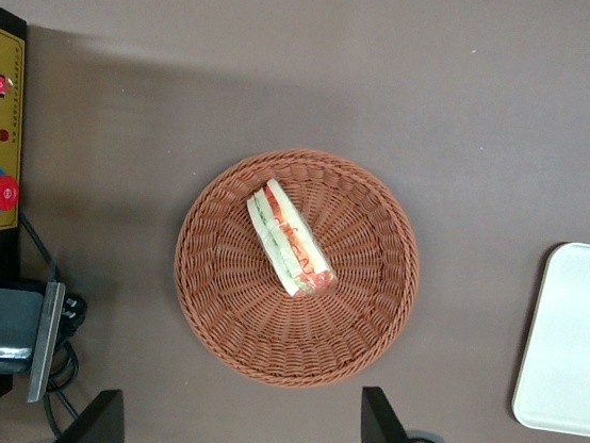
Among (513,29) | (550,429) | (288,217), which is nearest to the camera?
(288,217)

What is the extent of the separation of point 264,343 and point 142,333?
172mm

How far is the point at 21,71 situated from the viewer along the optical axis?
518mm

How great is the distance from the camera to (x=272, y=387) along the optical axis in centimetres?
57.0

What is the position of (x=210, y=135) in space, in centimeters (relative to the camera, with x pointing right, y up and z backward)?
(-10.9, 11.0, -53.6)

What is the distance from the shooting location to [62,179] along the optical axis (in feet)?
1.792

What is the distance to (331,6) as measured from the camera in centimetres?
51.5

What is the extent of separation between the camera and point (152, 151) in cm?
54.0

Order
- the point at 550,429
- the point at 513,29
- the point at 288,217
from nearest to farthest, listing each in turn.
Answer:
the point at 288,217 → the point at 513,29 → the point at 550,429

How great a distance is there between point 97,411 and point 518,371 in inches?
23.27

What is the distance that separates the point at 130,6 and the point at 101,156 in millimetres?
189

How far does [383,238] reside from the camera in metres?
0.519

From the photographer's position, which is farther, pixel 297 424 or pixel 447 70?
pixel 297 424

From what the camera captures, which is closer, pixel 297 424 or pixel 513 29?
pixel 513 29

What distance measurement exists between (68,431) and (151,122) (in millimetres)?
479

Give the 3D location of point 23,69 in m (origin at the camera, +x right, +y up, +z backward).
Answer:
(-0.337, 0.189, -0.520)

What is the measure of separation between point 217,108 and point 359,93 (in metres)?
0.181

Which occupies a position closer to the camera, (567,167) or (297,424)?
(567,167)

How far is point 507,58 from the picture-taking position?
0.516m

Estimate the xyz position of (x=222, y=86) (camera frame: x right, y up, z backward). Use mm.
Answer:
(-92, 171, -529)

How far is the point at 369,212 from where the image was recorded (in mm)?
518

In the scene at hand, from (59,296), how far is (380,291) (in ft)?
1.289

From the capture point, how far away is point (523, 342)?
55.5 centimetres
